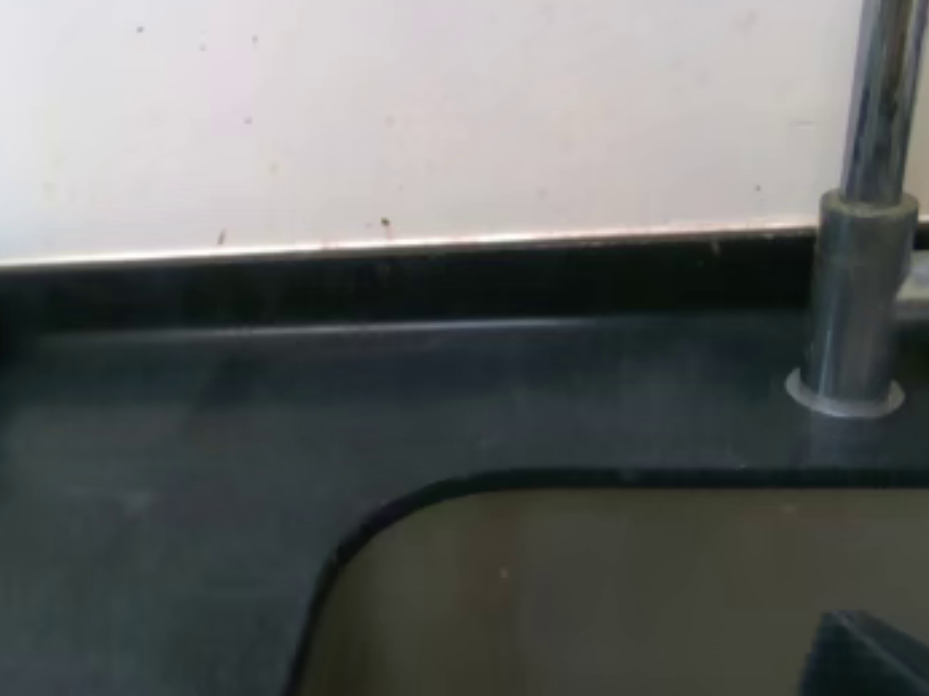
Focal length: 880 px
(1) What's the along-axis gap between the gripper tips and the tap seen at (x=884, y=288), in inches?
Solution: 10 in
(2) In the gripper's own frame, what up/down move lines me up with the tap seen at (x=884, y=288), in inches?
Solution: down by 3 in
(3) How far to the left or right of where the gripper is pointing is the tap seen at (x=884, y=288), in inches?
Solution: right by 8 in
